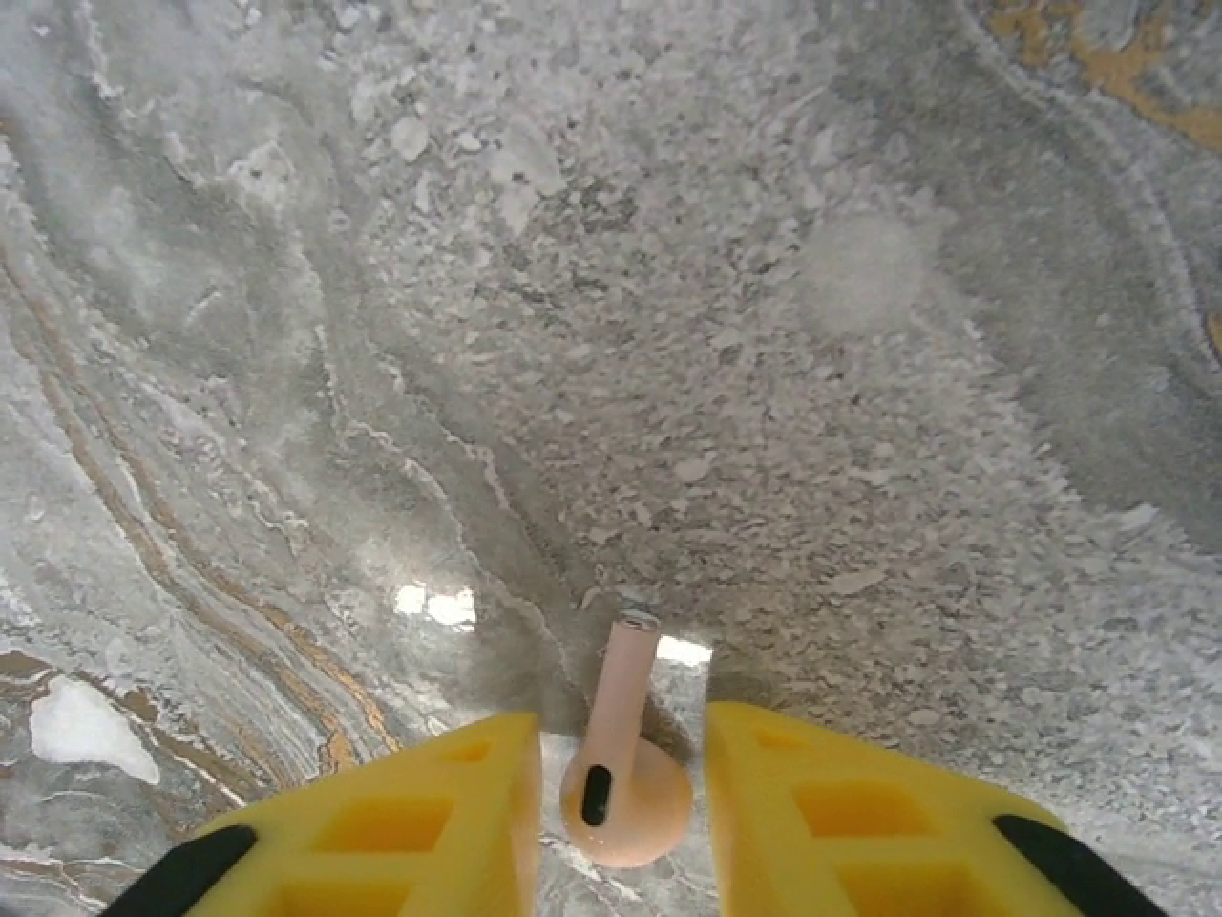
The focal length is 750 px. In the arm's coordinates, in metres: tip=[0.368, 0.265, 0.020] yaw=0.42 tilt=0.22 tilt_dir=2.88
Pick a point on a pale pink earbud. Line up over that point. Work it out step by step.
Pale pink earbud: at (625, 793)
Where the gripper would land: (622, 741)
Gap right in the picture ≈ 0.001 m
Gap up in the picture ≈ -0.004 m
Picture right, in the arm's axes = (cos(yaw), sin(yaw)) = (cos(0.42), sin(0.42)) = (0.913, 0.408)
Picture up, in the arm's axes = (-sin(yaw), cos(yaw)) = (-0.408, 0.913)
Move = gap right × picture right + gap up × picture up = 0.001 × (0.913, 0.408) + (-0.004) × (-0.408, 0.913) = (0.003, -0.003) m
Goal = tip + move = (0.368, 0.265) + (0.003, -0.003) = (0.371, 0.262) m
Length of the move = √(0.003² + (-0.003)²) = 0.004 m
Lined up already (within 0.02 m)? 0.004 < 0.02, so yes
